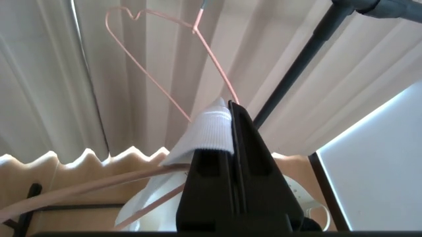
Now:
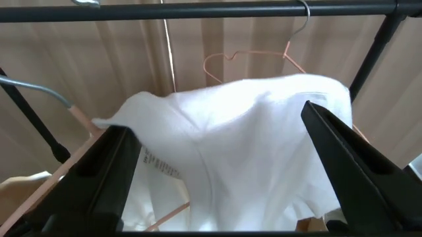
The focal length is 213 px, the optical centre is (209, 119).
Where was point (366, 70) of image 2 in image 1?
[298, 68]
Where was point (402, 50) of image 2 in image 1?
[336, 49]
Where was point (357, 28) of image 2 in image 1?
[301, 15]
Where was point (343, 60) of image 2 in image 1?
[282, 48]
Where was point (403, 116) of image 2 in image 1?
[323, 112]
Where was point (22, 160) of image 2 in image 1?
out of view
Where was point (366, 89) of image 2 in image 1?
[298, 82]
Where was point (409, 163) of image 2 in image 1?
[316, 150]
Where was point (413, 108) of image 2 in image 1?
[332, 106]
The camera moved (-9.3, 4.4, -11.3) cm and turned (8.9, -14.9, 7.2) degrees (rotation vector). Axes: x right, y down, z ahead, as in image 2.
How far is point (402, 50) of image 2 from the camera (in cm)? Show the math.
Match in image 1: (336, 49)
Lens distortion: small
Corrected for the turn = (336, 49) rotated by (-8.9, 14.9, -7.2) degrees = (407, 52)
Parallax in x = 407 - 402 = 5 px, too small to triangulate
Depth ~ 78.2 cm
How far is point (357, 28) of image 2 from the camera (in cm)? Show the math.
Match in image 1: (301, 15)
Lens distortion: small
Corrected for the turn = (301, 15) rotated by (-8.9, 14.9, -7.2) degrees = (353, 27)
Parallax in x = 353 - 357 = -4 px, too small to triangulate
Depth ~ 72.0 cm
